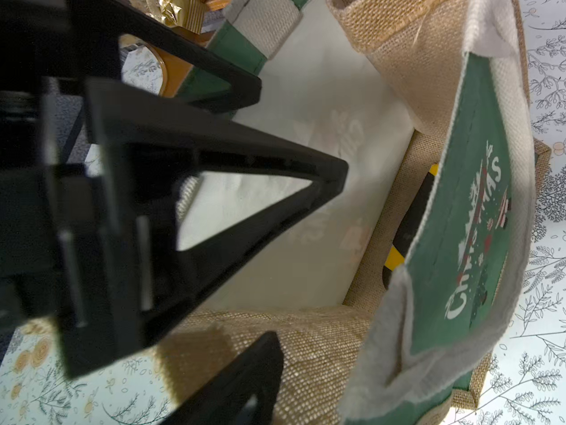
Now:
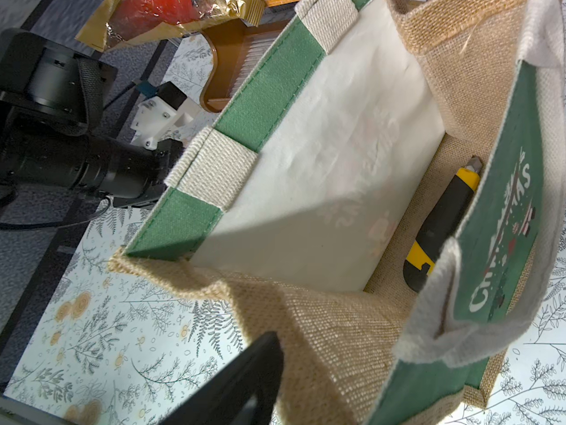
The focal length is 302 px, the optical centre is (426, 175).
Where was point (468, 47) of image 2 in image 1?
[420, 40]
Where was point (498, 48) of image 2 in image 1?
[453, 38]
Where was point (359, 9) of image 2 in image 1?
[300, 7]
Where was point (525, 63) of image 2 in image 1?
[473, 55]
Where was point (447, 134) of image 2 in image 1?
[416, 130]
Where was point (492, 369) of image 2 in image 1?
[480, 368]
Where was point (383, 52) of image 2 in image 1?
[333, 52]
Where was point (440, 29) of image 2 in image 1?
[387, 22]
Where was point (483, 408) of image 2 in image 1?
[474, 408]
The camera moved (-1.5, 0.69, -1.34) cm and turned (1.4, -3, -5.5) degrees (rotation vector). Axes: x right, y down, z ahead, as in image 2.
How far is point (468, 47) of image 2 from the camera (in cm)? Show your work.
Match in image 1: (420, 40)
Lens distortion: small, but non-square pixels can throw off triangulation
Estimated depth ≈ 20.3 cm
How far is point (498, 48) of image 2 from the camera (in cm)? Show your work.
Match in image 1: (453, 38)
Lens distortion: small, but non-square pixels can throw off triangulation
Estimated depth ≈ 20.5 cm
